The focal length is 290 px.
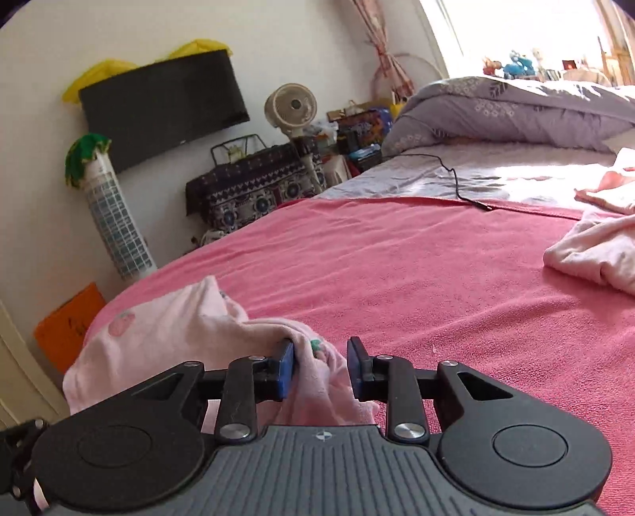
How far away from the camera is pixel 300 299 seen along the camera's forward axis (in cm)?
28.5

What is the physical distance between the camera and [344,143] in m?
1.804

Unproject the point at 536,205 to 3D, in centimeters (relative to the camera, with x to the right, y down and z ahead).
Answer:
(29.2, -9.4, 32.3)

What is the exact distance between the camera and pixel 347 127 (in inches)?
72.31

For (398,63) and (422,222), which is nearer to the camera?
(422,222)

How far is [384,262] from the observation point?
311 millimetres

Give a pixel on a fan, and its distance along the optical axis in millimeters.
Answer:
(292, 107), 1369 millimeters

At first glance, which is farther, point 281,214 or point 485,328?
point 281,214

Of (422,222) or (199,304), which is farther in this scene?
(422,222)

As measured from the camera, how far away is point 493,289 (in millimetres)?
216

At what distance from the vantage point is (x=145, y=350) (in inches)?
6.34

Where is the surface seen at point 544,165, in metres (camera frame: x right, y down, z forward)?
(0.482, -0.237, 0.483)

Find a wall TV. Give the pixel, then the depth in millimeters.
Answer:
[163, 107], 1199 millimeters

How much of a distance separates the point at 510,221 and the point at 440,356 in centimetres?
23.8

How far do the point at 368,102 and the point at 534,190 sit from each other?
2.238 m

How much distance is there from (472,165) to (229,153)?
1.236m

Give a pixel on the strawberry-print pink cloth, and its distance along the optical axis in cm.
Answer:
(159, 330), 17.2 cm

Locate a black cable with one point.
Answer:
[457,183]

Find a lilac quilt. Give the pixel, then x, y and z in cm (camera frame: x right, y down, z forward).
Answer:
(516,111), at (57.0, -48.1, 64.4)

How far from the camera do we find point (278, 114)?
135.4 cm

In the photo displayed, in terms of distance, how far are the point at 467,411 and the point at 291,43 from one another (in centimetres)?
245.1

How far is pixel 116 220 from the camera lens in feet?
3.320
